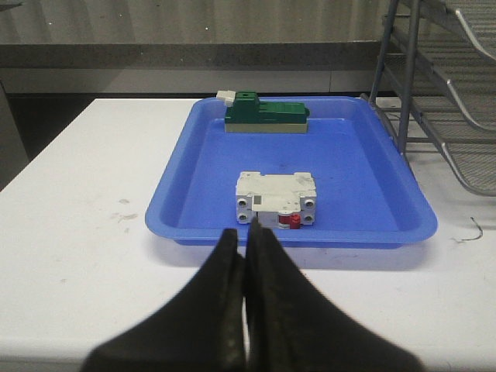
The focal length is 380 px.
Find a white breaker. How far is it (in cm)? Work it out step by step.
Position in the image: (281, 199)
Endpoints: (236, 199), (315, 200)
Size in the image = sqrt((315 - 236)^2 + (200 - 199)^2) = 79 px
True size: about 7.4 cm
Distance from the camera = focal length * true size / size in the image = 380 * 7.4 / 79 = 35.6 cm
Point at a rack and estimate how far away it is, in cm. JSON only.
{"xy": [442, 74], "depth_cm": 36.8}
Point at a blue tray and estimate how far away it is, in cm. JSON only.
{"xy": [373, 205], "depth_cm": 39.7}
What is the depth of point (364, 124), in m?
0.518
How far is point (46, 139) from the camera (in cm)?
73.6
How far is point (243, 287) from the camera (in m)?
0.100
